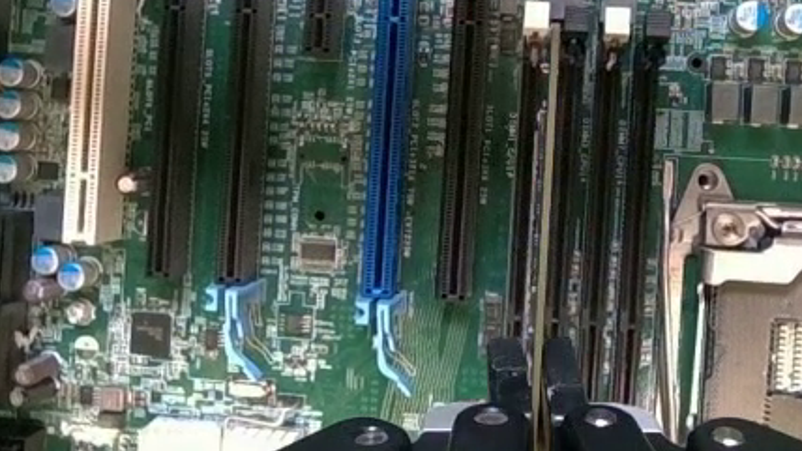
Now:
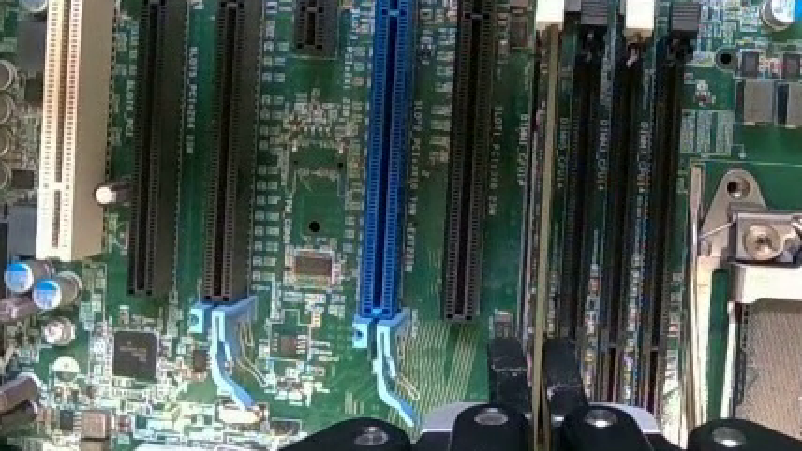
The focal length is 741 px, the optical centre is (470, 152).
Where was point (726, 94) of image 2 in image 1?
[696, 95]
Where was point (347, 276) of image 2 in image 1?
[349, 260]
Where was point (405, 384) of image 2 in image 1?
[402, 361]
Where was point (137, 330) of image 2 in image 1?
[153, 311]
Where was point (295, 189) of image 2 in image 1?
[301, 181]
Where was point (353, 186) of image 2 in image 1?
[355, 177]
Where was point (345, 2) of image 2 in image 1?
[350, 9]
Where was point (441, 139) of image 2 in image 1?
[437, 135]
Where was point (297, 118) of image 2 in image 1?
[304, 116]
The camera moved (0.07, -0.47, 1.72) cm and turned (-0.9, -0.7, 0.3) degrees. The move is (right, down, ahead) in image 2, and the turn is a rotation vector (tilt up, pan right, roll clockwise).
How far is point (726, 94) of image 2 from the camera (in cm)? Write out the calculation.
Match in image 1: (696, 95)
Lens distortion: small
With the camera's turn undone = (696, 95) rotated by (0.9, 0.7, -0.3) degrees = (706, 82)
Disparity in x = 706 - 726 = -20 px
Pixels from centre = 706 - 470 = 236 px
Depth = (focal length * move right - pixels from centre * move ahead) / disparity = (741 * 0.07 - 236 * 1.72) / (-20) = (51.87 - 405.92) / (-20) = -354.05 / (-20) = 17.7 cm
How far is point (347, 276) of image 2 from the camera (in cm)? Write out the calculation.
Match in image 1: (349, 260)
Lens distortion: small
With the camera's turn undone = (349, 260) rotated by (0.9, 0.7, -0.3) degrees = (359, 249)
Disparity in y = 249 - 276 = -27 px
Pixels from centre = 249 - 152 = 97 px
Depth = (focal length * move down - pixels from centre * move ahead) / disparity = (741 * (-0.47) - 97 * 1.72) / (-27) = (-348.27 - 166.84) / (-27) = -515.11 / (-27) = 19.1 cm
